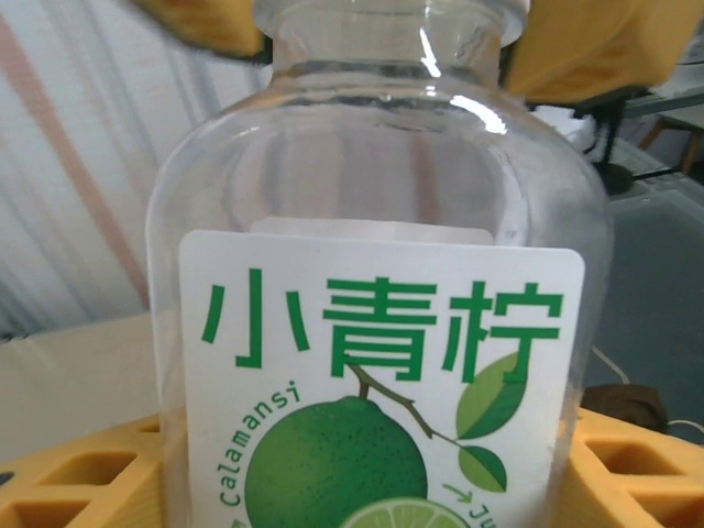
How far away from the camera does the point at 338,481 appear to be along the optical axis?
0.059 m

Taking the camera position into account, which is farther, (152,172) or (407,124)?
(152,172)

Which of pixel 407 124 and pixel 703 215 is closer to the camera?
pixel 407 124

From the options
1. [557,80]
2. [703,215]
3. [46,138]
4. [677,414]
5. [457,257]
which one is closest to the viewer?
[457,257]

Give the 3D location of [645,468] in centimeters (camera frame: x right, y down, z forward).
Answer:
(4.5, 3.1, 6.4)

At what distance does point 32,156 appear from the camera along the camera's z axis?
0.620 metres

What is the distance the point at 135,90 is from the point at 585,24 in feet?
2.114

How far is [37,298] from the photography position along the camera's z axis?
0.764 m

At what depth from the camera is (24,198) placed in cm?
65.4

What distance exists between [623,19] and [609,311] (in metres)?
0.632

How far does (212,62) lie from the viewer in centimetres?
58.4

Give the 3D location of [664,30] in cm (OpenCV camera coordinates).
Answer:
(5.2, -3.8, 7.0)

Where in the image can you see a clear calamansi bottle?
[374, 220]

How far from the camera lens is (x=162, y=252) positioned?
0.203ft

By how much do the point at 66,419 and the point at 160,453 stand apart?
2.153 feet

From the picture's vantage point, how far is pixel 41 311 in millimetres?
781

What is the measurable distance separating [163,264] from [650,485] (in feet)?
0.243

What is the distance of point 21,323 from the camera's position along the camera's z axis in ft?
2.591
